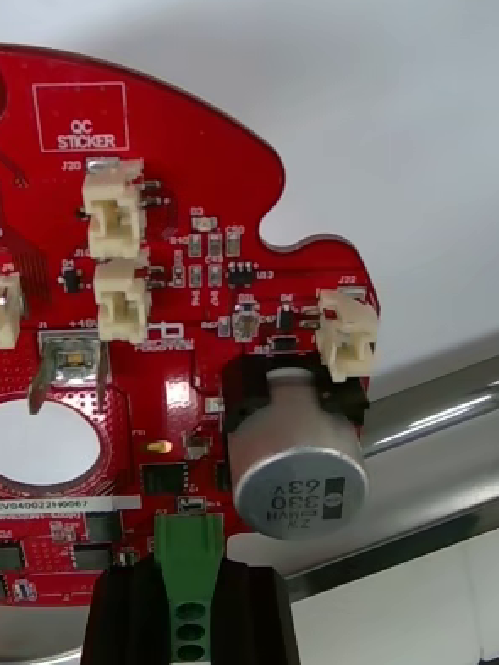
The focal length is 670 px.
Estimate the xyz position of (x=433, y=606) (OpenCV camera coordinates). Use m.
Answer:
(0.064, 0.095, 0.244)

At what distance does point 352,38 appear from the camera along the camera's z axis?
0.129 meters

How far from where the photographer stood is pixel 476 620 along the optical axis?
255 millimetres

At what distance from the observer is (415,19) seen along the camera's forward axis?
0.130 metres

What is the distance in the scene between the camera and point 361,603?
0.770 feet

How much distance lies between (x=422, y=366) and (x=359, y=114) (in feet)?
0.240

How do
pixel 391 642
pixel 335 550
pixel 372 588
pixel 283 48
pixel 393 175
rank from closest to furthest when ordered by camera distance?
pixel 283 48 < pixel 393 175 < pixel 335 550 < pixel 372 588 < pixel 391 642

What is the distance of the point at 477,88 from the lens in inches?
5.56

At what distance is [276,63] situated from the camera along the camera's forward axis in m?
0.128

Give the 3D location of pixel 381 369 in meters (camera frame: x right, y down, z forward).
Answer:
(0.034, 0.009, 0.179)

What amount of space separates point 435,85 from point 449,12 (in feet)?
0.047

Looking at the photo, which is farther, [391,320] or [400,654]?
[400,654]

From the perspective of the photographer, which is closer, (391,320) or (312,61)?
(312,61)

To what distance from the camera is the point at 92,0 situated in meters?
0.114

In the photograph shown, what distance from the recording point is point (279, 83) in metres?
0.131

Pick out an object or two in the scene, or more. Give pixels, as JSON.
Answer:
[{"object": "round red circuit board", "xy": [31, 261]}, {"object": "green connector", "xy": [190, 538]}]

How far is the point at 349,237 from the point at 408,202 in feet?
0.051

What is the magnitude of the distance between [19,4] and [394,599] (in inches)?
8.45
